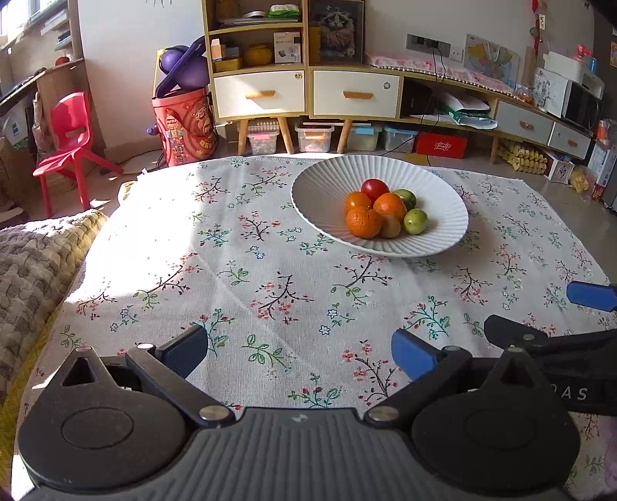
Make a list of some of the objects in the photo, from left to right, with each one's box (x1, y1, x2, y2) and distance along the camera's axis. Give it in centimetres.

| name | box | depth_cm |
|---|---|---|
| red toy bucket | [152, 89, 217, 166] | 101.7 |
| yellow pot | [244, 44, 273, 67] | 95.3 |
| clear plastic storage box | [247, 131, 279, 155] | 117.1 |
| white fluted plate | [291, 155, 469, 258] | 33.7 |
| clear plastic storage box | [295, 124, 334, 152] | 117.0 |
| framed cat picture | [310, 0, 364, 63] | 93.1 |
| orange fruit | [345, 192, 373, 214] | 31.9 |
| orange fruit | [346, 207, 382, 239] | 26.9 |
| clear plastic storage box | [347, 124, 383, 151] | 117.9 |
| red tomato | [361, 179, 390, 202] | 32.5 |
| orange fruit | [373, 193, 408, 221] | 29.9 |
| clear plastic storage box | [383, 126, 419, 153] | 118.6 |
| green fruit | [393, 189, 417, 211] | 31.9 |
| green fruit | [403, 209, 428, 235] | 28.1 |
| red box | [415, 132, 467, 159] | 118.2 |

